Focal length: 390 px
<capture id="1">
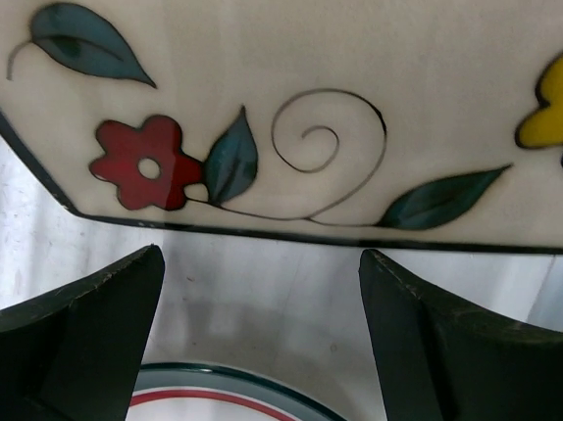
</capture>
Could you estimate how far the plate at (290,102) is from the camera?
110 millimeters.

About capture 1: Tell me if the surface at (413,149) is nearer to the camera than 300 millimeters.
Yes.

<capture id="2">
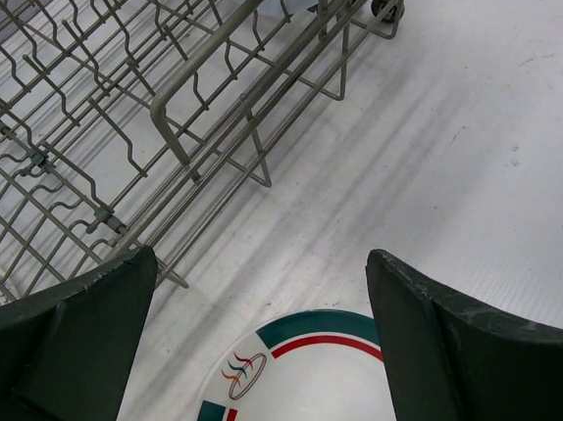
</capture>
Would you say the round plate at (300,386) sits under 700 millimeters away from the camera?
Yes.

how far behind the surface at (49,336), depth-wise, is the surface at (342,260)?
257 millimeters.

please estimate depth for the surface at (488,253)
326 millimeters.

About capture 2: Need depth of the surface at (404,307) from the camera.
106 millimeters.

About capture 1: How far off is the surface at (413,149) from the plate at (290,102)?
41 millimeters.

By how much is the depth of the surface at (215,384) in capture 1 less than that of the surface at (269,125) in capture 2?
248 millimeters.

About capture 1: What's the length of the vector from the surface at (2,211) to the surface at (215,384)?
116 millimeters.

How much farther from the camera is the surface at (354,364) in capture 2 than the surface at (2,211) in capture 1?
139 millimeters.

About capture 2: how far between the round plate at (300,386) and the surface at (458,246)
176 millimeters.

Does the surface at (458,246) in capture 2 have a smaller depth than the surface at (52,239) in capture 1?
No.

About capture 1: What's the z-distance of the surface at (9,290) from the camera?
167 millimeters.

